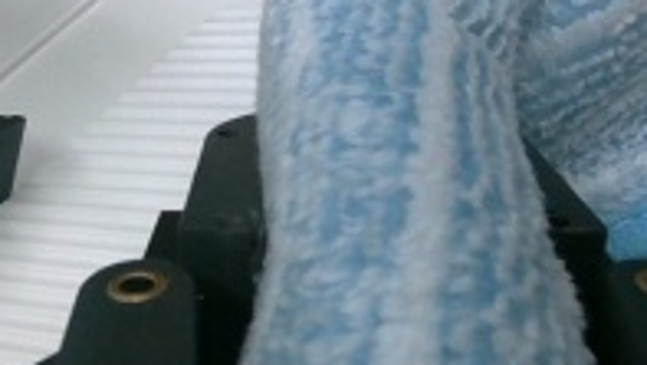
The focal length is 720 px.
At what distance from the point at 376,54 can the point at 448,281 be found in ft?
0.084

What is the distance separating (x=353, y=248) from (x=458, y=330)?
0.011 m

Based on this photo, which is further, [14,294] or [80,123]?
[80,123]

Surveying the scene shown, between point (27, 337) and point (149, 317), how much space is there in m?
0.051

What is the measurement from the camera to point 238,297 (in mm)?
78

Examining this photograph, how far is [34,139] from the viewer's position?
0.144 metres

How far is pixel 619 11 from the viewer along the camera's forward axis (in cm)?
8.5

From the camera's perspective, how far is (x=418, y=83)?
0.072 m

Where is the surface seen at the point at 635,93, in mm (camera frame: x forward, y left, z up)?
(91, -40, 11)

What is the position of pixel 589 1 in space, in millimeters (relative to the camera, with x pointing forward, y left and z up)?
(84, -31, 22)

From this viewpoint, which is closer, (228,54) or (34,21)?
(228,54)

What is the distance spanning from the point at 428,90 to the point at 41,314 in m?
0.075

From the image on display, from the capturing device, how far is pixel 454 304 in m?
0.058

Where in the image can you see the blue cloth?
(487, 60)

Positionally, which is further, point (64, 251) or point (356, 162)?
point (64, 251)

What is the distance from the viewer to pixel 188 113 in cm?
13.6

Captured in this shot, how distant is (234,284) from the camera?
7.7cm

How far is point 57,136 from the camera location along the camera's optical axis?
0.143m
